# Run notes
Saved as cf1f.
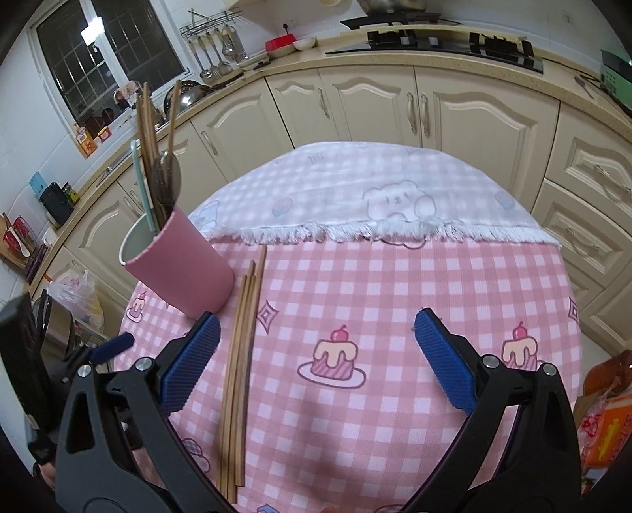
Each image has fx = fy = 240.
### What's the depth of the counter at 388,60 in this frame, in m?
0.534

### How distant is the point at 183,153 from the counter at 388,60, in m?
0.921

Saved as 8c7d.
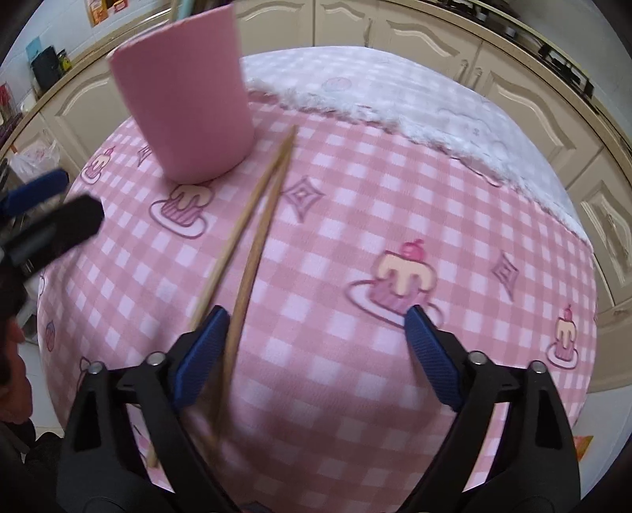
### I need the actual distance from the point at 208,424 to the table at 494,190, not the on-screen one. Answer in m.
0.248

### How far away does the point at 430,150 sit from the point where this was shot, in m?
0.171

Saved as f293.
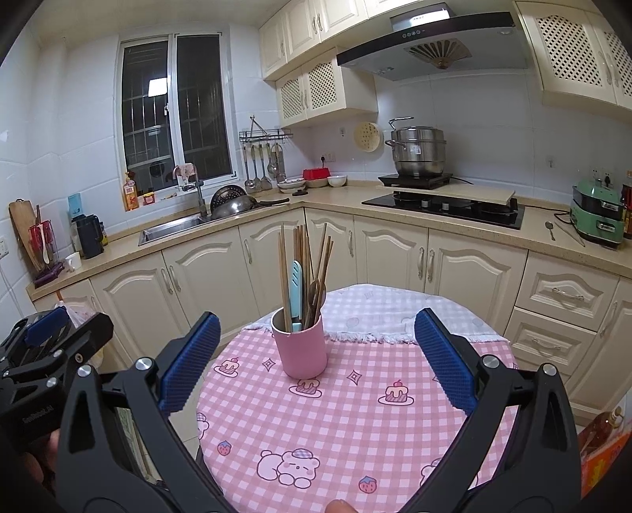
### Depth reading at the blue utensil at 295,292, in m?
0.395

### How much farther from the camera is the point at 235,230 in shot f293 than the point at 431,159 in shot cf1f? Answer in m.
0.943

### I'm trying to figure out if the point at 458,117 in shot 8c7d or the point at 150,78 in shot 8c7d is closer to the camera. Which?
point at 150,78 in shot 8c7d

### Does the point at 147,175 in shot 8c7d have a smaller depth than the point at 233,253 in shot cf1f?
Yep

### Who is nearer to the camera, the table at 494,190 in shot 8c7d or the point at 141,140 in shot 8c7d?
table at 494,190 in shot 8c7d

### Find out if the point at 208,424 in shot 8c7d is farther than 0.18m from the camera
Nope

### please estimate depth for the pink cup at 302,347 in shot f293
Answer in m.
0.345

